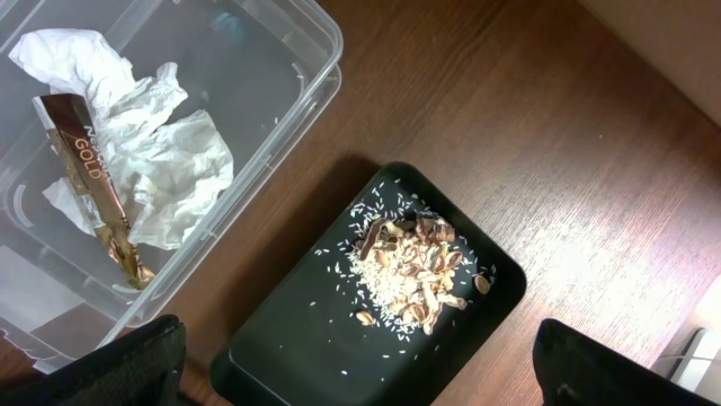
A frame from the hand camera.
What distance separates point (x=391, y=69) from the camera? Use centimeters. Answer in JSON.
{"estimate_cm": 36.9}
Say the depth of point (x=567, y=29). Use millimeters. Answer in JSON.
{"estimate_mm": 388}
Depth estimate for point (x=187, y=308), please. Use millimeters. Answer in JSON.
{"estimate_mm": 357}
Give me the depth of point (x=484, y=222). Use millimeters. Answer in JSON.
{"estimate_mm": 387}
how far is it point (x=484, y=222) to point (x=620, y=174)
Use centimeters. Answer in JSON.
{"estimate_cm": 16.5}
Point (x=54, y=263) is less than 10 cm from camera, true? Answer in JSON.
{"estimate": false}
